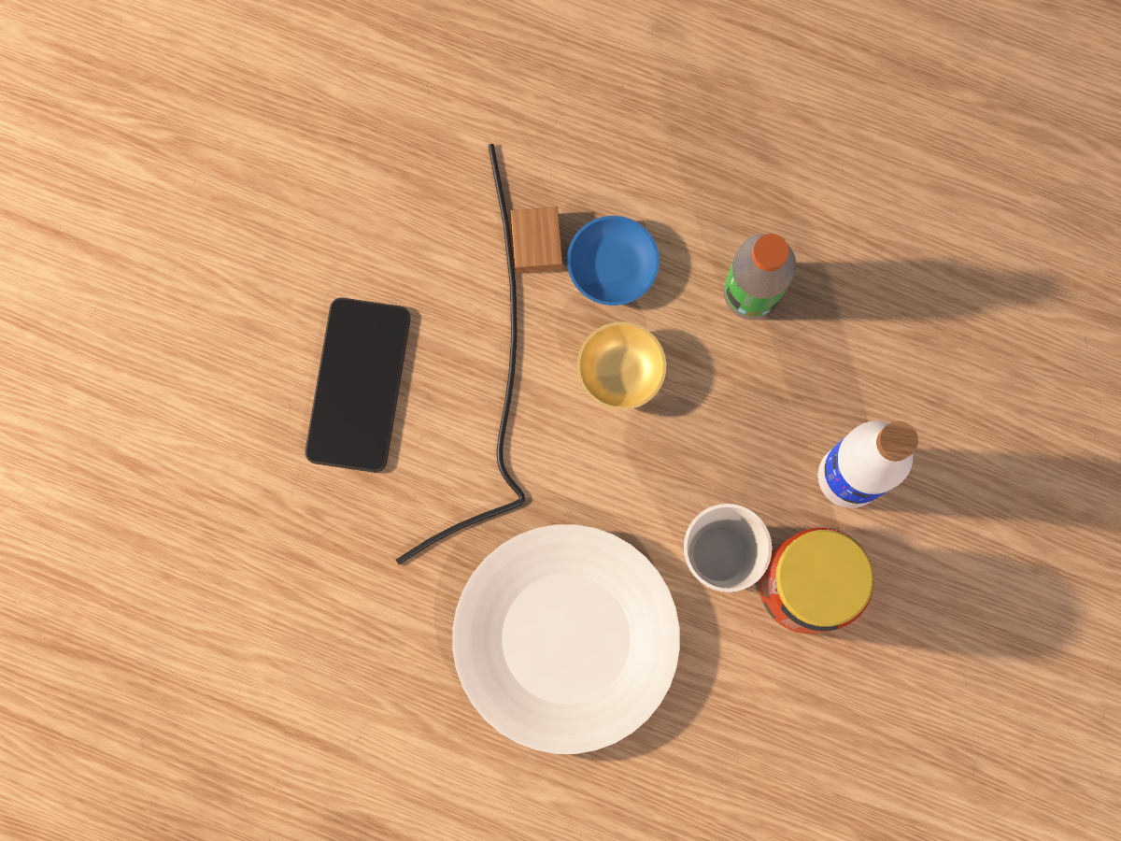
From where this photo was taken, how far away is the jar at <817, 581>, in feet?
4.6 ft
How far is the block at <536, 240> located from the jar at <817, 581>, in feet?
1.4 ft
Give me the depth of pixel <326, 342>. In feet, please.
5.0 ft
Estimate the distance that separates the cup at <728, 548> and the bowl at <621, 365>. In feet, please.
0.6 ft
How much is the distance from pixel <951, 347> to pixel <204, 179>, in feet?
2.4 ft
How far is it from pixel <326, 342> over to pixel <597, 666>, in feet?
1.3 ft
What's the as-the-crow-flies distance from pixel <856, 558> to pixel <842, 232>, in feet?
1.1 ft
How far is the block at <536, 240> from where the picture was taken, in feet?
5.0 ft
